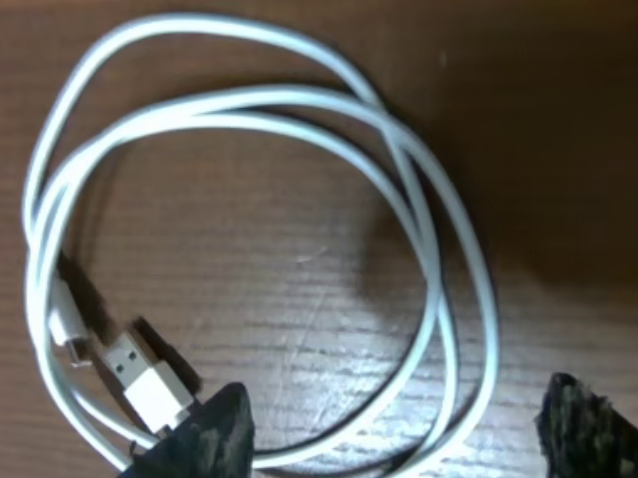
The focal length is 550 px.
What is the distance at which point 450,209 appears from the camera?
123 mm

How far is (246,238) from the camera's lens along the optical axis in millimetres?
141

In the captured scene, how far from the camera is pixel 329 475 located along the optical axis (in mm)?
143

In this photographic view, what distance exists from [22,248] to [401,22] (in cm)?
12.0

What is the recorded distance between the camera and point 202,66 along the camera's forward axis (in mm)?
139

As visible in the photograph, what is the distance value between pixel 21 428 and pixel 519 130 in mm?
164

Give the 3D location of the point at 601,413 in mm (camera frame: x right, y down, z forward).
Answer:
(41, 25, 74)

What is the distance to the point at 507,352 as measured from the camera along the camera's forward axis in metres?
0.124

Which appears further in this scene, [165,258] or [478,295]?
[165,258]

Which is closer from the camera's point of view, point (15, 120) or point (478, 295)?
point (478, 295)

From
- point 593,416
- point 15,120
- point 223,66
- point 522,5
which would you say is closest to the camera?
point 593,416

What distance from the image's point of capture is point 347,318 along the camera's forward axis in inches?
5.34

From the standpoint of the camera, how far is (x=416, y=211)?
0.125m

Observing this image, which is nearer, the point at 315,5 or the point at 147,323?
the point at 315,5

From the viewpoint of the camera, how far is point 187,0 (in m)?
0.138

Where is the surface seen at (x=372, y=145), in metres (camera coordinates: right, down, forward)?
(0.013, -0.022, 0.129)

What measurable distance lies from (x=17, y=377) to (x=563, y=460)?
15.3 centimetres

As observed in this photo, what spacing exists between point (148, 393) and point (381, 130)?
0.094m

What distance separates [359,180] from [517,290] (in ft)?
0.148

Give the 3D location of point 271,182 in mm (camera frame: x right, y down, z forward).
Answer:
(-11, -14, 137)

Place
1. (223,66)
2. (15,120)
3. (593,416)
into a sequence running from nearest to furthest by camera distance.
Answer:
(593,416)
(223,66)
(15,120)

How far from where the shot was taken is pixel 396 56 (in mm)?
124

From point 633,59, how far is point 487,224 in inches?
1.84
